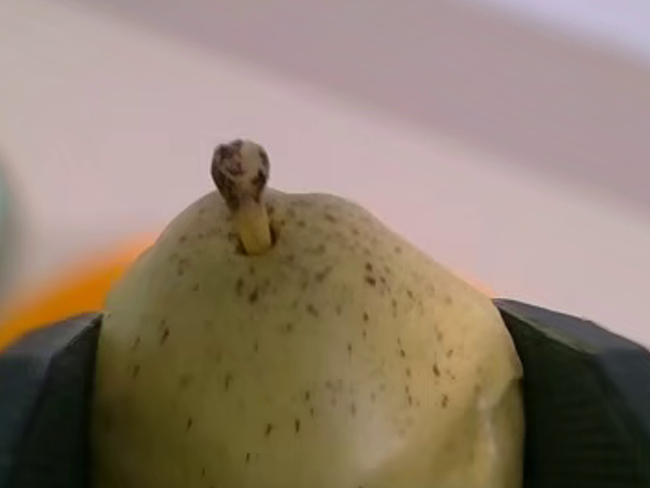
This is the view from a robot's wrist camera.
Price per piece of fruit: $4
> Tell me how far into the scene the spot at pixel (365, 476) sits, measured from the camera. Round it.
7 centimeters or so.
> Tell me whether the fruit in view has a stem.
Yes, a short stem sticks up from its top.
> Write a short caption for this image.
A speckled yellow-green pear held between dark gripper fingers.
> At what distance from the camera does the pale yellow speckled toy pear located at (306, 446) appear? Round it.
7 centimeters, roughly.
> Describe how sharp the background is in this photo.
Blurry and out of focus
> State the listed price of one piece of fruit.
$4
